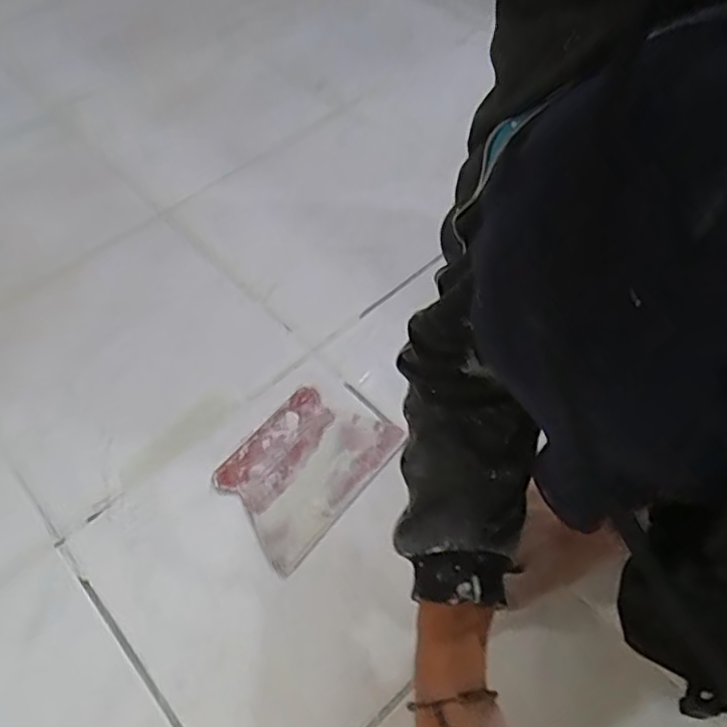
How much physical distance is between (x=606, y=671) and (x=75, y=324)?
0.639m

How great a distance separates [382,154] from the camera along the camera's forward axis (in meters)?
0.855

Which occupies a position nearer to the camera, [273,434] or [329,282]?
[273,434]

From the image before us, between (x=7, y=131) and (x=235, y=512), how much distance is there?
0.689 meters

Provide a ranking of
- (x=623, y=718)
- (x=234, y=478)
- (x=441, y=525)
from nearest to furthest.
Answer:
(x=441, y=525)
(x=623, y=718)
(x=234, y=478)

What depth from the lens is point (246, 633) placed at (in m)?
0.535

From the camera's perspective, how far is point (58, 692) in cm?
51.8

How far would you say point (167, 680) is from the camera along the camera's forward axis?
0.514 meters

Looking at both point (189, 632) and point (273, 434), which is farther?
point (273, 434)

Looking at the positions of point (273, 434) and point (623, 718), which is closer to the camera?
point (623, 718)

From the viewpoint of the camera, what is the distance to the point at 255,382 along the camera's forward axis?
0.685 m

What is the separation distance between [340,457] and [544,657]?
244 millimetres

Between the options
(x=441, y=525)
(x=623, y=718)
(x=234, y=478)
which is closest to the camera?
(x=441, y=525)

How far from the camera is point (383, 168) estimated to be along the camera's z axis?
0.844 meters

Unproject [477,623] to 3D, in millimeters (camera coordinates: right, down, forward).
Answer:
(70, 160, 397)

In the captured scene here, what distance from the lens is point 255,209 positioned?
2.713ft

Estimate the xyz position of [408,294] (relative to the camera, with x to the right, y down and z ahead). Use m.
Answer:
(0.051, -0.079, 0.742)

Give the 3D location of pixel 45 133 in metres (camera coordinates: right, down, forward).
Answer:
(-0.484, -0.351, 0.985)

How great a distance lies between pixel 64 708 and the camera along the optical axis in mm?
512

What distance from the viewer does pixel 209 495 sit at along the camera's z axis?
60.6 cm

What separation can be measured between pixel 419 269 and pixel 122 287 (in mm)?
353

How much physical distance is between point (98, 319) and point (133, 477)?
0.218 metres

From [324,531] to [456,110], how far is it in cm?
58.6
